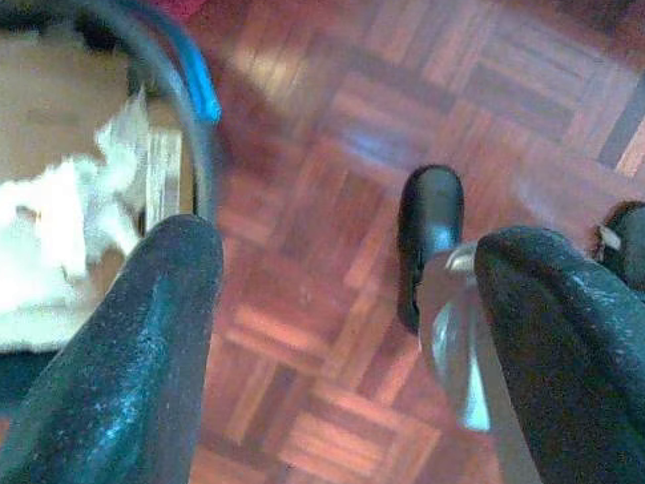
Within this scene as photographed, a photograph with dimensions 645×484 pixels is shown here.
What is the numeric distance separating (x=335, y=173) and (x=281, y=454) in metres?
0.379

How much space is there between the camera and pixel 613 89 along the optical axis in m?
0.600

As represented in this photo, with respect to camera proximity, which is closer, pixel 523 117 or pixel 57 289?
pixel 57 289

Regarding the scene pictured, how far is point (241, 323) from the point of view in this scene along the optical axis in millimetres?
682

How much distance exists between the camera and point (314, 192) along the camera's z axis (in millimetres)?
640

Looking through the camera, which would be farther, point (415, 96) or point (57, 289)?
point (415, 96)

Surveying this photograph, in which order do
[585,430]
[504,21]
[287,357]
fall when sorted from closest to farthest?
[585,430]
[504,21]
[287,357]

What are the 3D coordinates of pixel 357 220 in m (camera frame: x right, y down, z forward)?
(0.041, -0.027, 0.646)

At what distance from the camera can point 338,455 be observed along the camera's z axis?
0.712 meters

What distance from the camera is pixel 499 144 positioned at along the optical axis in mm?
619

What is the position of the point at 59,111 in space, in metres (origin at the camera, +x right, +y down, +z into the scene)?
(-0.212, -0.105, 0.417)

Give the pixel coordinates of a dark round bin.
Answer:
(194,97)

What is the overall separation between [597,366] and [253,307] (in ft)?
2.058

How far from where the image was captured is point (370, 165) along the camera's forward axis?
630 millimetres

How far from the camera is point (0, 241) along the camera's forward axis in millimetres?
441

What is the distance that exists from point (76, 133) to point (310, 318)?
357 millimetres

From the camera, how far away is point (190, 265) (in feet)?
0.261

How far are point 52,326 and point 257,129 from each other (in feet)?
1.024
